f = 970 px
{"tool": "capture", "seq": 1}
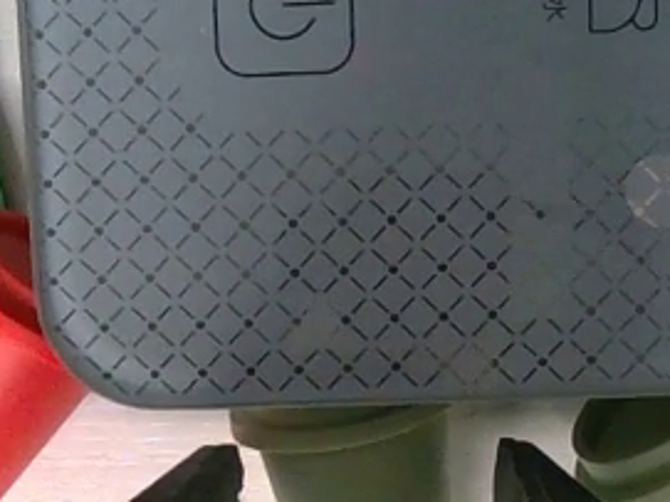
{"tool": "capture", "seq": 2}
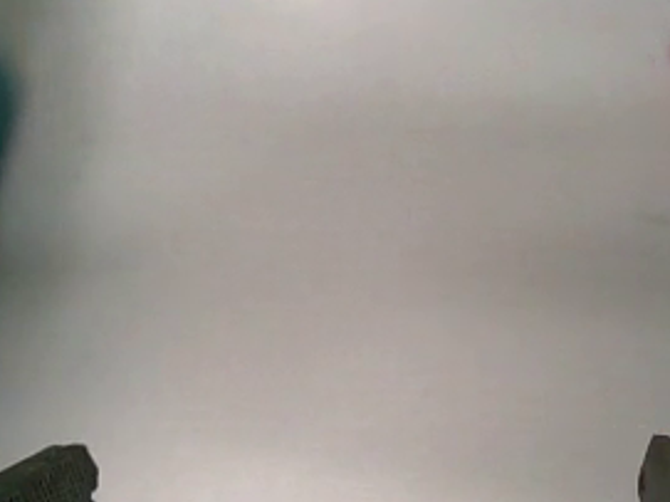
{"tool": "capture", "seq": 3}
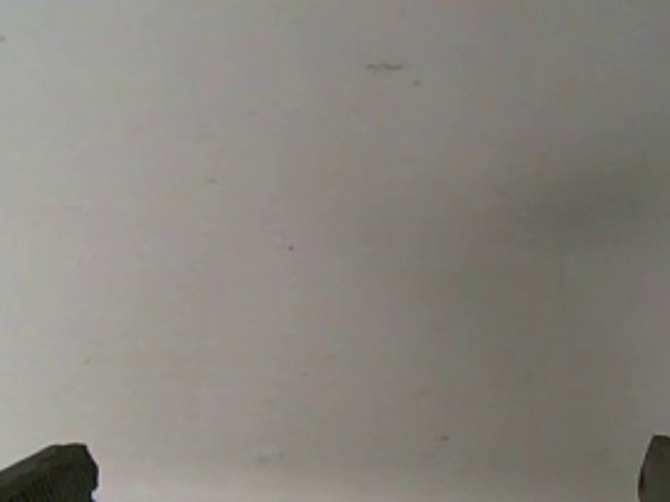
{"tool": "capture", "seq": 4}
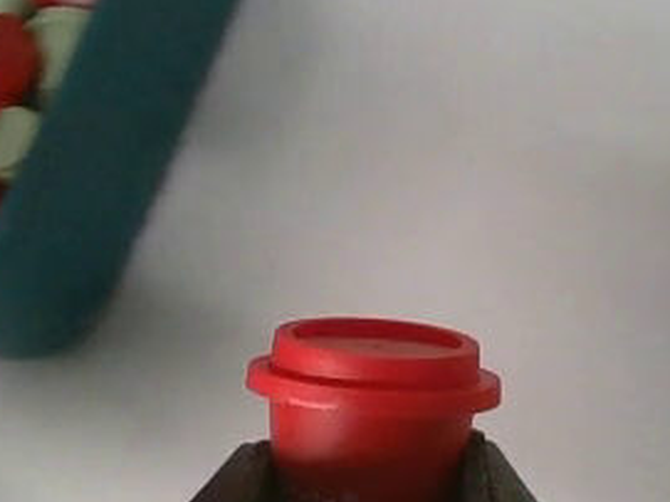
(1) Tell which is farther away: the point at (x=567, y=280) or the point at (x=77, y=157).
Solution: The point at (x=77, y=157).
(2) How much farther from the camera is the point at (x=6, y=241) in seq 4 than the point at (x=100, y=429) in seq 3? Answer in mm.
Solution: 66mm.
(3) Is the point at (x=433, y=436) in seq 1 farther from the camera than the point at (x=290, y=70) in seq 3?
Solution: No.
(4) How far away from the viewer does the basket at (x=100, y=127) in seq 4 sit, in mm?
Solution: 334mm.
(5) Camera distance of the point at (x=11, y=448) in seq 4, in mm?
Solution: 354mm.
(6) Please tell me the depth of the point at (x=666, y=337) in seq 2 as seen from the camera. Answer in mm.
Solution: 279mm.
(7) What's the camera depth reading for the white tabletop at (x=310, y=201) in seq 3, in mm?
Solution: 250mm.
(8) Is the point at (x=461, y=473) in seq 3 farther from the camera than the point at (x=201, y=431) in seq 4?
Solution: No.
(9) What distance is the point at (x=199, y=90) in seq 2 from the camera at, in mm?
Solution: 397mm.
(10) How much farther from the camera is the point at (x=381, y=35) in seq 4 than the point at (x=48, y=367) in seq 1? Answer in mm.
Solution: 209mm.
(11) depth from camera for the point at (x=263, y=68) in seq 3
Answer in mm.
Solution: 265mm.
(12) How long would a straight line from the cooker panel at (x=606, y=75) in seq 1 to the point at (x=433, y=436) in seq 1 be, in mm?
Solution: 57mm.
